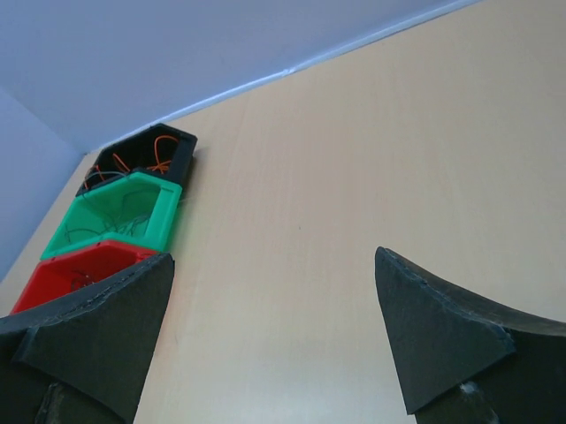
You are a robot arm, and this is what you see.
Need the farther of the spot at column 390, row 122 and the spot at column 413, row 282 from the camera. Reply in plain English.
Comparing how far the spot at column 390, row 122 and the spot at column 413, row 282 are from the camera, the farther is the spot at column 390, row 122.
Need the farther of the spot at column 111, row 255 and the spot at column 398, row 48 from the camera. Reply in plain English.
Comparing how far the spot at column 111, row 255 and the spot at column 398, row 48 are from the camera, the farther is the spot at column 398, row 48.
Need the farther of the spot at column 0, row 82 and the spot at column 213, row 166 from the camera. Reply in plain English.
Comparing how far the spot at column 0, row 82 and the spot at column 213, row 166 are from the camera, the farther is the spot at column 0, row 82.
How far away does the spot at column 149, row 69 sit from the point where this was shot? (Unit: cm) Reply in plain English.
The distance from the camera to the spot at column 149, row 69 is 72.4cm.
